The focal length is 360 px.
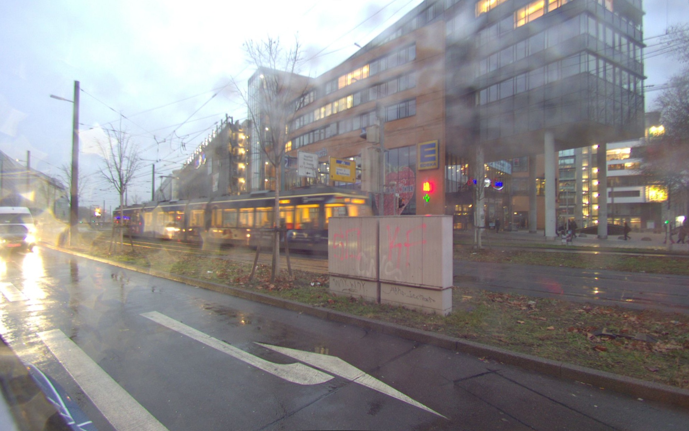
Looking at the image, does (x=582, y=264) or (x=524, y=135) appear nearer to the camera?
(x=582, y=264)

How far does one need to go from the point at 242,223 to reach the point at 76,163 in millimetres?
10422

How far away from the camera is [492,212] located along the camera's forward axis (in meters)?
43.1

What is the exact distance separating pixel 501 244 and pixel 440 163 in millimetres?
12946

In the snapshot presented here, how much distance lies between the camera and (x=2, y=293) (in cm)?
770

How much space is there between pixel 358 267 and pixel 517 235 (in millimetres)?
36353

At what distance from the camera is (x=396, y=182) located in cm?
902

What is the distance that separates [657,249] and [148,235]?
39.1 metres

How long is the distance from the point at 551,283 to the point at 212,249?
19.6 meters

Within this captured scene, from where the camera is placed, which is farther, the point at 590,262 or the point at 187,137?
the point at 187,137

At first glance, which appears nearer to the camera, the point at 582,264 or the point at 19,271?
the point at 582,264

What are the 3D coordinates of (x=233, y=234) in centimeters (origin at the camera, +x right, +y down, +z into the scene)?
(-658, 124, 2227)

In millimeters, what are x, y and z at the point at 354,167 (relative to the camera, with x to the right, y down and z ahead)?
(1516, -4445, 35082)

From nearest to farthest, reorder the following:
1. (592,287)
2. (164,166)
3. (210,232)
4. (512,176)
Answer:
(592,287)
(210,232)
(164,166)
(512,176)

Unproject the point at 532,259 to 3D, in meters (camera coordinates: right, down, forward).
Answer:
(8.59, 1.94, 15.91)

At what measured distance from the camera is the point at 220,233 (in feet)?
76.5

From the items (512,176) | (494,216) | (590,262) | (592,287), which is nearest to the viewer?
(592,287)

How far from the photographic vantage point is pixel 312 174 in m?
30.9

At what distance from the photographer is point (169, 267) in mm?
11312

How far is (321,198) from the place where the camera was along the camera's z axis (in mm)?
17216

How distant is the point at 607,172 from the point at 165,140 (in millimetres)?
41642

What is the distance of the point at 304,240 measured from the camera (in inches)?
701

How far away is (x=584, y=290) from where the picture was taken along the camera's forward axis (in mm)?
8409
